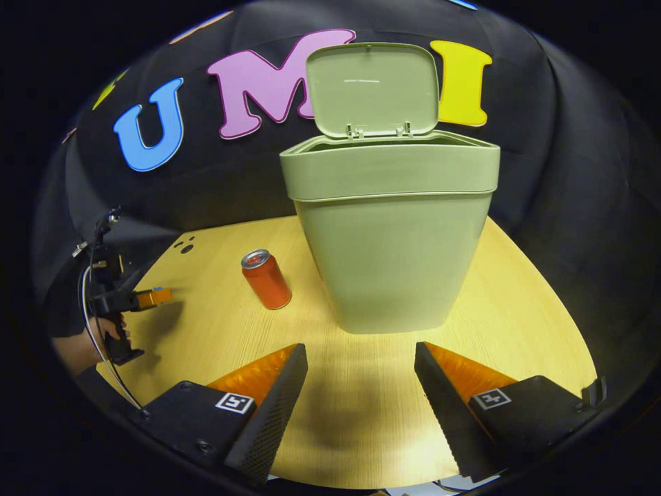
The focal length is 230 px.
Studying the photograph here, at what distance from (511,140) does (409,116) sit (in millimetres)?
423

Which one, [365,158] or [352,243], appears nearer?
[365,158]

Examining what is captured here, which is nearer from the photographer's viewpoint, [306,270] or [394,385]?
[394,385]

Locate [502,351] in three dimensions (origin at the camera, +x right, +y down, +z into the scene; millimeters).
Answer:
(253, 177, 222)

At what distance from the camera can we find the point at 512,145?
1.343 ft

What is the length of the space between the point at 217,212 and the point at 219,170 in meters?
0.199

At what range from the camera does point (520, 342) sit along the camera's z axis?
221mm

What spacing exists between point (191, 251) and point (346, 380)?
0.736m

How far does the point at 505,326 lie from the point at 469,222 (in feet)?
0.805

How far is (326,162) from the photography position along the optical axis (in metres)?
0.158

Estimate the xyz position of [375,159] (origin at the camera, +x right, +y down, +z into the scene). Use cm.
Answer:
(3.2, -7.5, 15.1)

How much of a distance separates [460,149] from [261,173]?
1.877 ft

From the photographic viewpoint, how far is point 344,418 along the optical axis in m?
0.207

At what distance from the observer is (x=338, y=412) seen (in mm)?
217

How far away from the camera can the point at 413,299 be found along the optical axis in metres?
0.253

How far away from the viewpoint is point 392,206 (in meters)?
0.174

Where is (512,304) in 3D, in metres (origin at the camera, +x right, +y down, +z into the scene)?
(0.321, 0.113, 0.285)

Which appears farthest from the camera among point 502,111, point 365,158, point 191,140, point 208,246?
point 208,246

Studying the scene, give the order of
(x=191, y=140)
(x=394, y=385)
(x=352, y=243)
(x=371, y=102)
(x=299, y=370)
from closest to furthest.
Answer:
(x=299, y=370), (x=352, y=243), (x=394, y=385), (x=371, y=102), (x=191, y=140)

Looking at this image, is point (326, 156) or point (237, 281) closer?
point (326, 156)

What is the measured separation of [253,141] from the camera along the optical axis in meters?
0.509

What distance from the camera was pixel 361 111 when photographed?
285mm

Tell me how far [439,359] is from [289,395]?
0.090 meters
